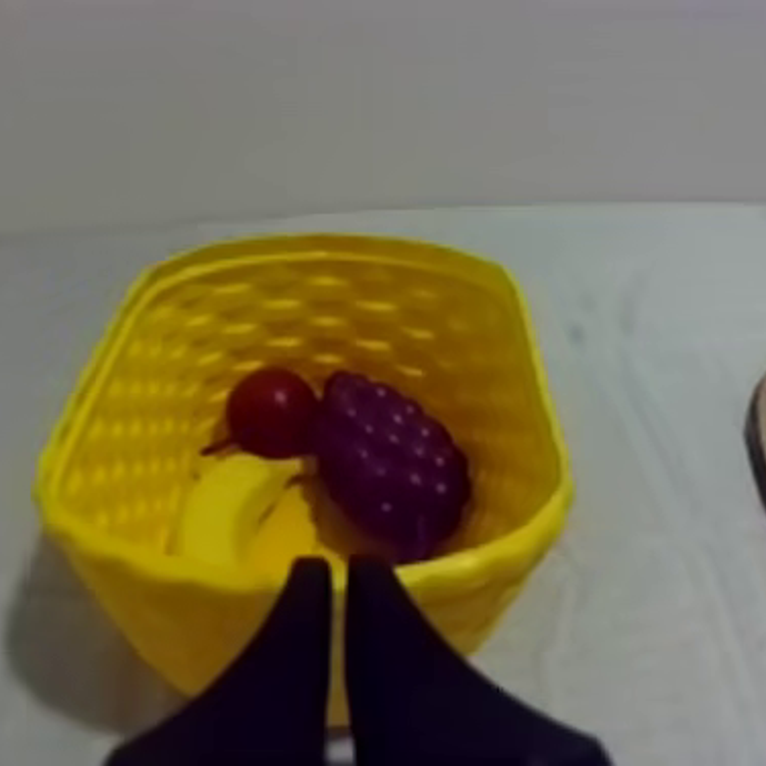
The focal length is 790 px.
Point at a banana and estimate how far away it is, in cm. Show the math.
Position in the image: (241, 481)
Endpoints: (198, 482), (260, 521)
Apparent size = √((260 − 198)² + (521 − 482)²) = 73 px
Real size ≈ 3.5 cm
Depth = focal length × real size ÷ apparent size = 790 × 3.5 ÷ 73 = 37.9 cm
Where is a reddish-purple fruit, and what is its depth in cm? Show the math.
Position in the image: (388, 455)
Endpoints: (320, 409), (459, 525)
Apparent size = √((459 − 320)² + (525 − 409)²) = 181 px
Real size ≈ 8.7 cm
Depth = focal length × real size ÷ apparent size = 790 × 8.7 ÷ 181 = 38.0 cm
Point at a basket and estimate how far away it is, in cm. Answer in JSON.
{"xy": [316, 304], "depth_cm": 41.1}
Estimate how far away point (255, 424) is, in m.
0.398
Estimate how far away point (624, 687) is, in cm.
29.7
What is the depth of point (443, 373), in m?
0.399
